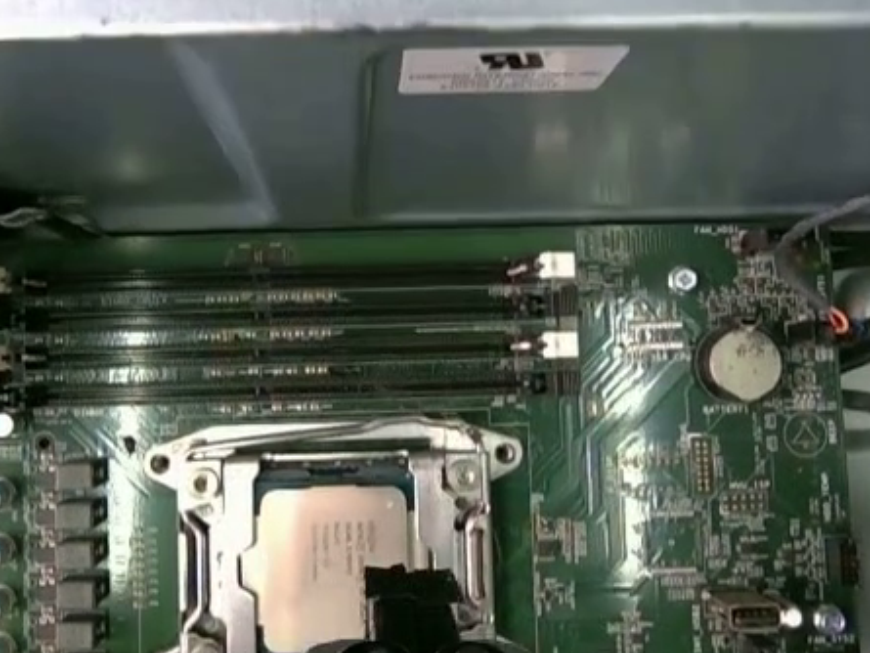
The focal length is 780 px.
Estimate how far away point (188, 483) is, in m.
0.203
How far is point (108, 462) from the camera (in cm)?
21.0
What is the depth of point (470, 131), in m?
0.137
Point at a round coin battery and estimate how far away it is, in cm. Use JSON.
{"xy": [738, 364], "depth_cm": 20.9}
